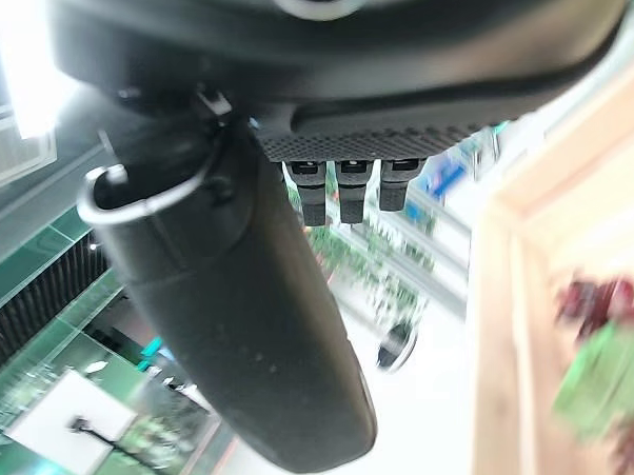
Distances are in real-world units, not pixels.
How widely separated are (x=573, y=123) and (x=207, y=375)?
1.576ft

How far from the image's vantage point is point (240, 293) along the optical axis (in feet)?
0.197

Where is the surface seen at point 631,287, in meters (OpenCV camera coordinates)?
(0.309, 0.049, 0.310)

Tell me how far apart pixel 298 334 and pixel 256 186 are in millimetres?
34

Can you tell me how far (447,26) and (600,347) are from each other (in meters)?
0.296

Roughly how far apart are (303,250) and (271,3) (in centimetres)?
4.4

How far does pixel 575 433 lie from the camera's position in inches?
11.50

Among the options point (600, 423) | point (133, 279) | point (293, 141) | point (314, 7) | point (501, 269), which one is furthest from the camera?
point (501, 269)

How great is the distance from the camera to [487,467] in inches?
9.36

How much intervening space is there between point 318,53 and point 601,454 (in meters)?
0.393

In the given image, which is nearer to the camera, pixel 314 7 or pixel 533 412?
pixel 314 7

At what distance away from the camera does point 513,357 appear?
0.327m

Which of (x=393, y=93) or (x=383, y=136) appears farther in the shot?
(x=383, y=136)

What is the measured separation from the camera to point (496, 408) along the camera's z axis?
278mm

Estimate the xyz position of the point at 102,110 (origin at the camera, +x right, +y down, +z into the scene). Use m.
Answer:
(-0.031, -0.019, 0.047)

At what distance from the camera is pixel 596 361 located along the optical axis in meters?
0.229

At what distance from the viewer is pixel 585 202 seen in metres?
0.416

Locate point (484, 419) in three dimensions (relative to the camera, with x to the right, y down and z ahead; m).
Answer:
(0.143, 0.155, 0.265)

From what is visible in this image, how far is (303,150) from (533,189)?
45.9 centimetres

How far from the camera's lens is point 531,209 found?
44.9 centimetres

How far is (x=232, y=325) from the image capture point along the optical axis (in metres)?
0.063

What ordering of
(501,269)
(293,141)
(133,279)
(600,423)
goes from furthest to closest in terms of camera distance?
(501,269) → (600,423) → (293,141) → (133,279)

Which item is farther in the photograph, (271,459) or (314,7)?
(271,459)
